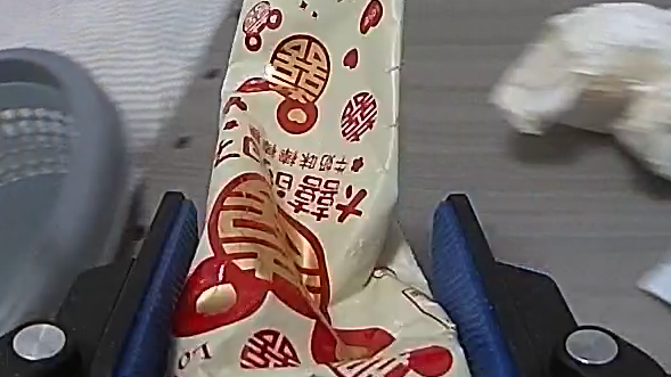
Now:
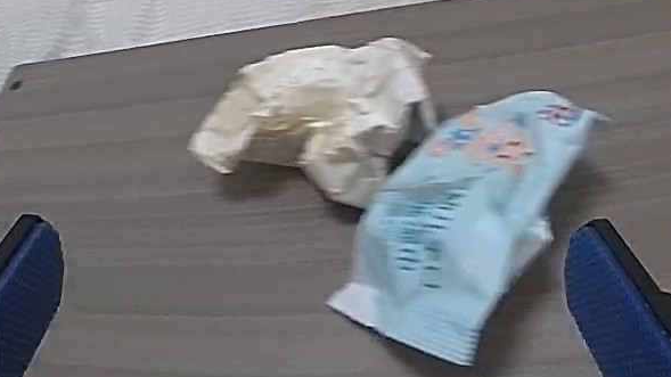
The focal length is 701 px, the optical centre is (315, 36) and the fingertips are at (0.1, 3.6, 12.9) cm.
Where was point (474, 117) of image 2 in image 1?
out of view
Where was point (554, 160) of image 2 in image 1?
out of view
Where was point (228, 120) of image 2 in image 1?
[537, 74]
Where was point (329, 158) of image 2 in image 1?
[664, 127]
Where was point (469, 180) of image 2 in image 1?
out of view
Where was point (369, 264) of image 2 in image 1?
out of view
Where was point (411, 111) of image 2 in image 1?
out of view
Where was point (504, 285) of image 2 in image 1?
out of view
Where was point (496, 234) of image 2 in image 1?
out of view
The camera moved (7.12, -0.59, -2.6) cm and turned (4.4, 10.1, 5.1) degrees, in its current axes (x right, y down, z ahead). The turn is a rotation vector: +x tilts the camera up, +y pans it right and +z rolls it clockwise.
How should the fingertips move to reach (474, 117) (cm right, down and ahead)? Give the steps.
Match in image 1: out of view, so can't triangulate
Estimated depth ≈ 24.8 cm
Right of the camera ≈ 5.7 cm
Down from the camera ≈ 3.0 cm
Offset = (right, down, depth) - fingertips = (5.7, 3.0, 24.8) - (0.1, 3.6, 12.9) = (5.6, -0.6, 11.9) cm
Between the fingers? no
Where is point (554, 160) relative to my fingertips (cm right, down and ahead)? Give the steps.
Match in image 1: out of view, so can't triangulate
Estimated depth ≈ 20.7 cm
Right of the camera ≈ 7.4 cm
Down from the camera ≈ 3.9 cm
Offset = (right, down, depth) - fingertips = (7.4, 3.9, 20.7) - (0.1, 3.6, 12.9) = (7.3, 0.3, 7.8) cm
Between the fingers? no
